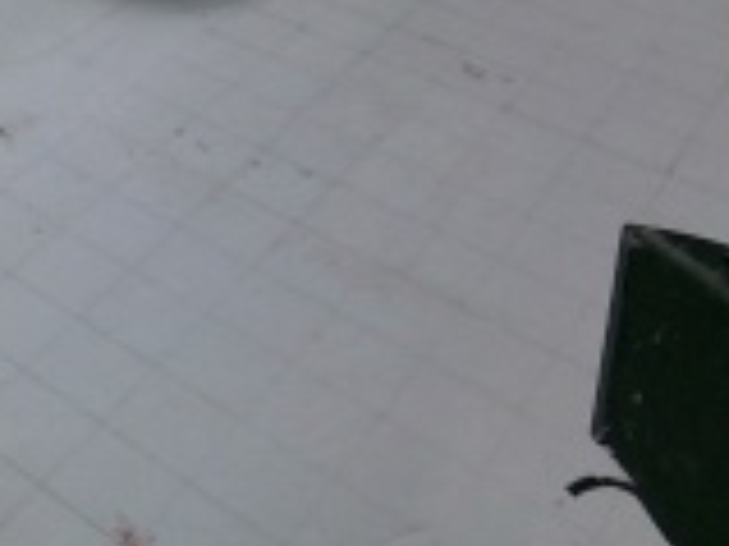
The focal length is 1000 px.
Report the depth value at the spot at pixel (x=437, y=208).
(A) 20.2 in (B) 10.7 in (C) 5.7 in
B

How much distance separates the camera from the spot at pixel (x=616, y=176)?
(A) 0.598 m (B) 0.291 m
B

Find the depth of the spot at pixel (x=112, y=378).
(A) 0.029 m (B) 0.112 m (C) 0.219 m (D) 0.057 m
C

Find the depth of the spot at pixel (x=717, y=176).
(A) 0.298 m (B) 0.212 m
A

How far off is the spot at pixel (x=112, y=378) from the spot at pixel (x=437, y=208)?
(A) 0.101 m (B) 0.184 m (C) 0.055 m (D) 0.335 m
A

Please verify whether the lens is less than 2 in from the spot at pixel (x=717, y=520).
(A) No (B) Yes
A

